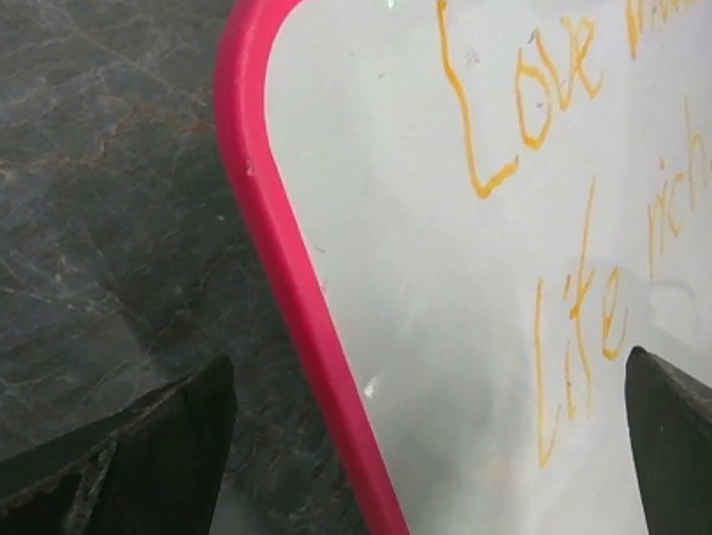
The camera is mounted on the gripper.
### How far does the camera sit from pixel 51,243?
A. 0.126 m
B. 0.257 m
B

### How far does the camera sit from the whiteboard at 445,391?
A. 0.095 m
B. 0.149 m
B

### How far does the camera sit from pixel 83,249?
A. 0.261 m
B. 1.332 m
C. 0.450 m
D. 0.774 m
A

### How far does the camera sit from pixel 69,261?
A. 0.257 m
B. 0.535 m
A

